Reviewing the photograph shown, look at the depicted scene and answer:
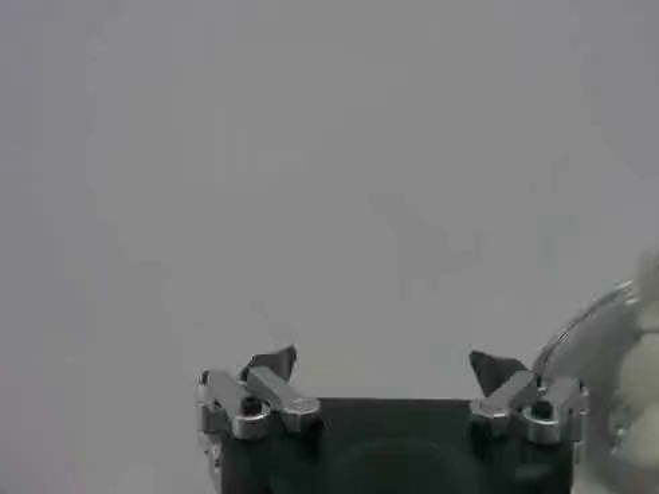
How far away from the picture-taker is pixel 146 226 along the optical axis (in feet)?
1.975

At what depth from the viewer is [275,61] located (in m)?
0.565

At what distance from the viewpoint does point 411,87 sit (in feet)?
1.829

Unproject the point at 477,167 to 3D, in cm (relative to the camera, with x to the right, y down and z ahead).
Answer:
(18.9, -10.2, 55.1)

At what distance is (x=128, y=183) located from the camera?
60.0 centimetres

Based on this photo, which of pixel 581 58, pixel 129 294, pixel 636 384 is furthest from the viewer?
pixel 129 294

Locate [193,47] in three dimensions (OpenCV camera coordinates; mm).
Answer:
(-169, -251, 570)

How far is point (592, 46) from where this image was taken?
52.9cm

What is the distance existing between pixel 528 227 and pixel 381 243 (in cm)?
18.9

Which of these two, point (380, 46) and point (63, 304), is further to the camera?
point (63, 304)

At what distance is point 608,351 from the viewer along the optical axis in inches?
13.89

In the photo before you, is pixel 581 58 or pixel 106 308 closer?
pixel 581 58

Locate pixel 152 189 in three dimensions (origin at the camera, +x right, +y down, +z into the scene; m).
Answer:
(-0.230, -0.075, 0.597)

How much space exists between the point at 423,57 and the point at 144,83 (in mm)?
359

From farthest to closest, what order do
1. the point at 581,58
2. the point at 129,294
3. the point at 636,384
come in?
the point at 129,294, the point at 581,58, the point at 636,384

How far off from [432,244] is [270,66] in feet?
1.006

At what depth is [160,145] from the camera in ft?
1.939

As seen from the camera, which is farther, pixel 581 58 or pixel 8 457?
pixel 8 457

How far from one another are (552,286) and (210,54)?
1.730 ft

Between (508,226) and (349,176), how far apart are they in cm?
21.3

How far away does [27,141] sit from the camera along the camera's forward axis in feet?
2.008

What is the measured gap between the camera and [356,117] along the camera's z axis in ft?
1.852

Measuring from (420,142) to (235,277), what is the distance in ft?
0.976
